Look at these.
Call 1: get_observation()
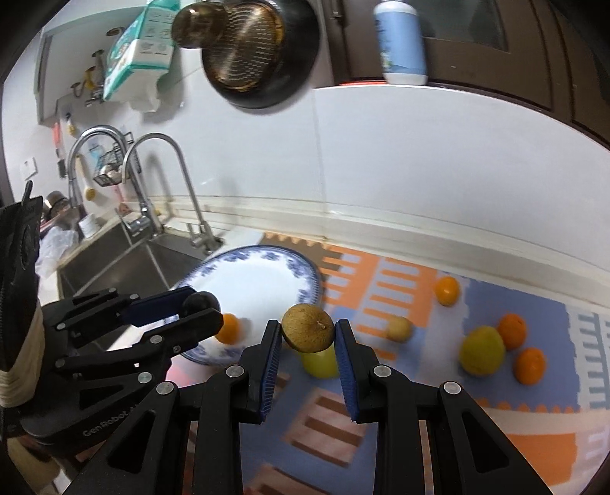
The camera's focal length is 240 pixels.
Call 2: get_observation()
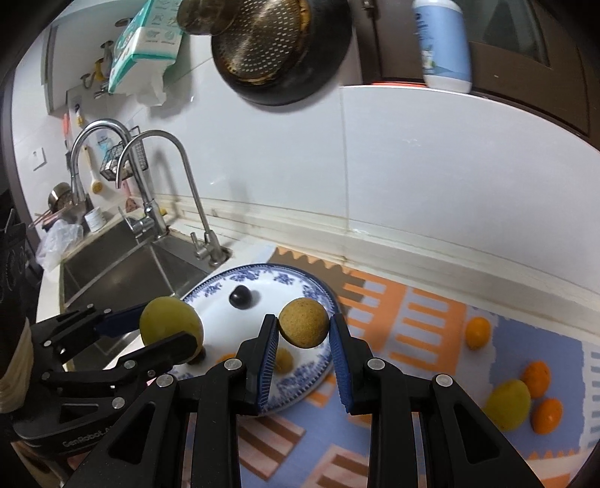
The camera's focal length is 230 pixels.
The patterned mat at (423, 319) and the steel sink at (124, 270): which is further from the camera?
the steel sink
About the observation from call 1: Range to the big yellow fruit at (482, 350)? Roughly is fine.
approx. 0.15 metres
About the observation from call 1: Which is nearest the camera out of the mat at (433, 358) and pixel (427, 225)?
the mat at (433, 358)
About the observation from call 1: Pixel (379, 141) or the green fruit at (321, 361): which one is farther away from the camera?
pixel (379, 141)
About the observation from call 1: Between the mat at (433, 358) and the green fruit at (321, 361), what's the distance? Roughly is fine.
approx. 0.12 metres
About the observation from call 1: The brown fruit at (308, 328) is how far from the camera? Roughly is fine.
approx. 0.11 metres
